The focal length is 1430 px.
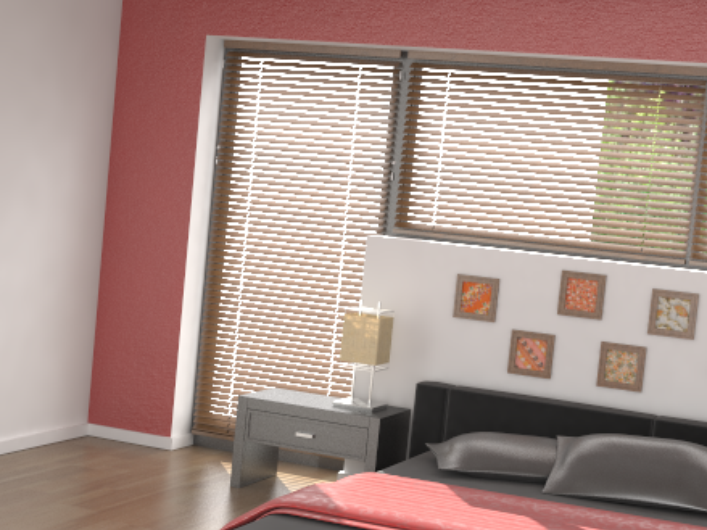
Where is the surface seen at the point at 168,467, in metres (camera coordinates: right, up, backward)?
(-0.89, -0.97, -6.81)

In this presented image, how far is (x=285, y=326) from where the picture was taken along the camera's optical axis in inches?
283

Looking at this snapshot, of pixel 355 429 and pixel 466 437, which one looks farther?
pixel 355 429

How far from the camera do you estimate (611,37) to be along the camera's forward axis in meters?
6.39

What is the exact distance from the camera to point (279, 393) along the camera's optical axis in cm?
669

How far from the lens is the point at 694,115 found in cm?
643

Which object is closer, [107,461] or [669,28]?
[669,28]

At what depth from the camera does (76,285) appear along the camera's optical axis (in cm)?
722

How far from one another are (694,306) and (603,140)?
0.92 m

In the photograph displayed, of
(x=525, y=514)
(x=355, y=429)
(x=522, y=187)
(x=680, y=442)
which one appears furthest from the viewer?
(x=522, y=187)

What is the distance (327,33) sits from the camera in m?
6.91

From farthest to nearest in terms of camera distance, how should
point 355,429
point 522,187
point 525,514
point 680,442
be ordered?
point 522,187 → point 355,429 → point 680,442 → point 525,514

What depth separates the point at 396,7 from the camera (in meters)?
6.77

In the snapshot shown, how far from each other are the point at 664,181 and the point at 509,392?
1185 mm

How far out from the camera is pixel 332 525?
183 inches

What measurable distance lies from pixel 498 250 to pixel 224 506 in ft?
5.52

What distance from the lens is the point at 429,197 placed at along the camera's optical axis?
6.92 m

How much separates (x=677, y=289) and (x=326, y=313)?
1810 mm

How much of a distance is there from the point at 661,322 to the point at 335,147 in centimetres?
187

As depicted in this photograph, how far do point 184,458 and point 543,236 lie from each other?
208 cm

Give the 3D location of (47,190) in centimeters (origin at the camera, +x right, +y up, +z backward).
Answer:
(-148, 36, -690)

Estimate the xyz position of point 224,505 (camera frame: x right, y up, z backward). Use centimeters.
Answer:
(-56, -104, -615)

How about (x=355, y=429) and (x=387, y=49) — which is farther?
(x=387, y=49)
